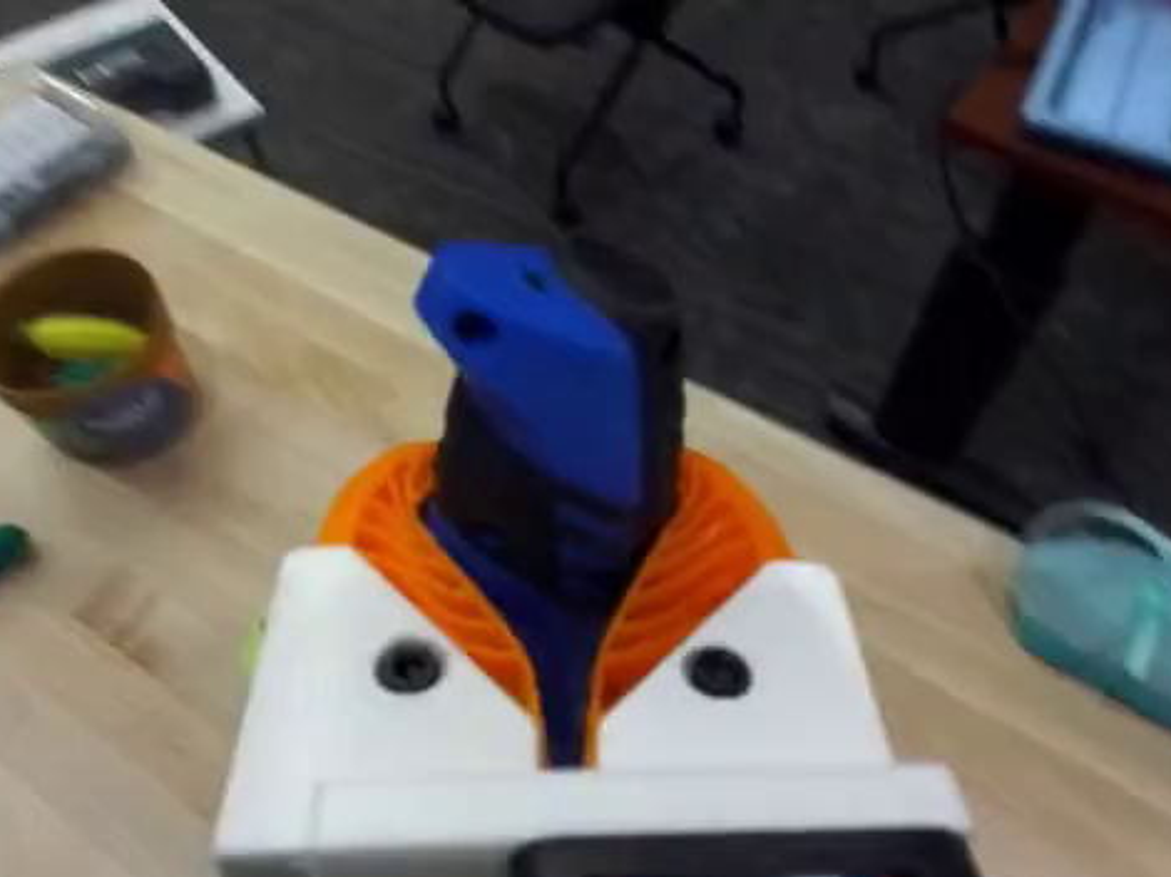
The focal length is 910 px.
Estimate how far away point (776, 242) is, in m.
2.194
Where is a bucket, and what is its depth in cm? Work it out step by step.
Position in the image: (115, 418)
Edges: (35, 261), (124, 461)
Span in pixels = √((124 - 35)² + (461 - 261)²) = 219 px
Actual span ≈ 16.7 cm
Depth = focal length · actual span / span in pixels = 910 · 16.7 / 219 = 69.4 cm
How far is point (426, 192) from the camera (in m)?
2.292
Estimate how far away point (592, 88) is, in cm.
252.6
